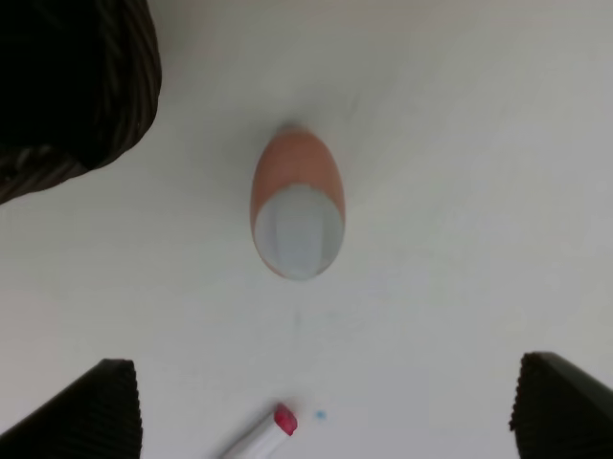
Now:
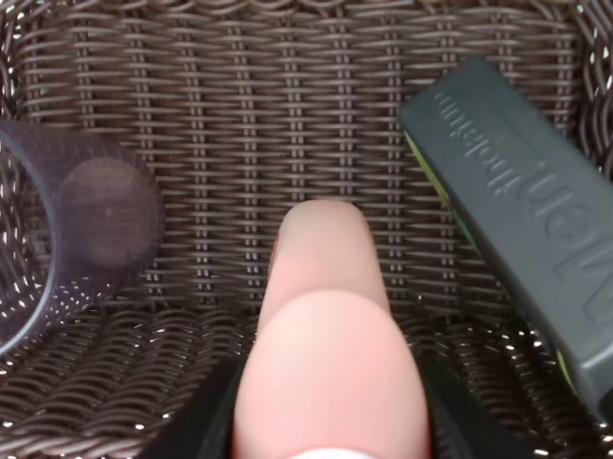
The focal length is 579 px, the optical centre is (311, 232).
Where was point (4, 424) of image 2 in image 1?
out of view
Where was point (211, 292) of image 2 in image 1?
out of view
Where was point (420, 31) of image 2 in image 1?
out of view
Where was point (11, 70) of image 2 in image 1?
out of view
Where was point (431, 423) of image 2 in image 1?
on the gripper
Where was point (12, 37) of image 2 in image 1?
out of view
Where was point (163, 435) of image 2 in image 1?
on the gripper
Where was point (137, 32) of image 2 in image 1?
out of view
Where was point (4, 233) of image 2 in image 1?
out of view
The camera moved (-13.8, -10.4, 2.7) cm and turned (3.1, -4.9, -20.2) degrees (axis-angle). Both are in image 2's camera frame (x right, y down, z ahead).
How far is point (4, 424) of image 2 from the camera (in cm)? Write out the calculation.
Match in image 1: out of view, so can't triangulate
Depth ≈ 17.9 cm
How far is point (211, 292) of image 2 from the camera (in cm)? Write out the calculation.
Match in image 1: out of view, so can't triangulate
Depth ≈ 24.9 cm
